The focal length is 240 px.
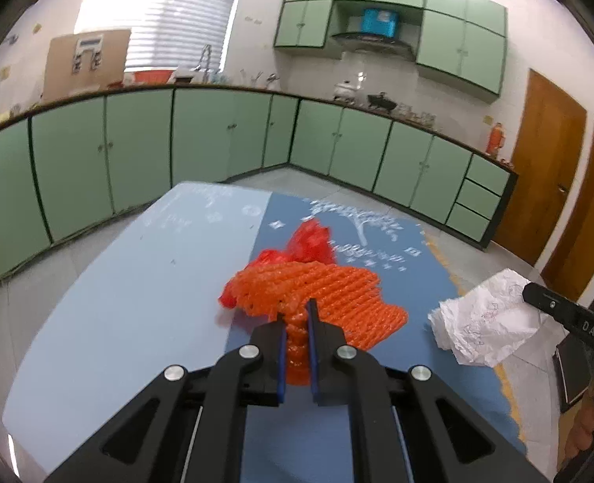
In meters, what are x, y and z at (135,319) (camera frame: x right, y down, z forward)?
(-0.163, 0.077, 0.195)

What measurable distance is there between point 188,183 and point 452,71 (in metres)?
2.183

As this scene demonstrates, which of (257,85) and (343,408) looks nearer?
(343,408)

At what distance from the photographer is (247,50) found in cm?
184.0

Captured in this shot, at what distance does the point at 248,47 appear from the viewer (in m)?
1.825

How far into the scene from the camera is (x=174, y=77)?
1.082 m

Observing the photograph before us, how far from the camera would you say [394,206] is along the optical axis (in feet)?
6.682

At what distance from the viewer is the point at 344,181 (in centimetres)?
222.4

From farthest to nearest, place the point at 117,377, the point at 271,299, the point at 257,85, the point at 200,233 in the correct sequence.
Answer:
the point at 257,85
the point at 200,233
the point at 117,377
the point at 271,299

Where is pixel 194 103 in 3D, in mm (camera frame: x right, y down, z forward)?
(-643, -869, 1238)

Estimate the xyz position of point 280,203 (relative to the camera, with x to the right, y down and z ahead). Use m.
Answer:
(-0.032, -0.072, 0.455)

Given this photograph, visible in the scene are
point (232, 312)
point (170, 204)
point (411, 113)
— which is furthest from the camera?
point (411, 113)

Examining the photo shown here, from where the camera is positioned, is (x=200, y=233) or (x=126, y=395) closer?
(x=126, y=395)

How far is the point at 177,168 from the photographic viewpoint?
138.7 cm

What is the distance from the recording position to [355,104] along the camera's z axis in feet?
7.098

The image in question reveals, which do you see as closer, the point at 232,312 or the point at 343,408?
the point at 343,408

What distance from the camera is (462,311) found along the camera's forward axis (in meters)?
0.194

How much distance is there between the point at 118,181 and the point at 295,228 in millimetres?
1245

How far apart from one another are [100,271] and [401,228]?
0.527m

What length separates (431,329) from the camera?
0.820 feet

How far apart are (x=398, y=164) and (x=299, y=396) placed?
2.073 m

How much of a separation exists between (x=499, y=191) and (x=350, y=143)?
4.587ft

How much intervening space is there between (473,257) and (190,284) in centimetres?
201.8
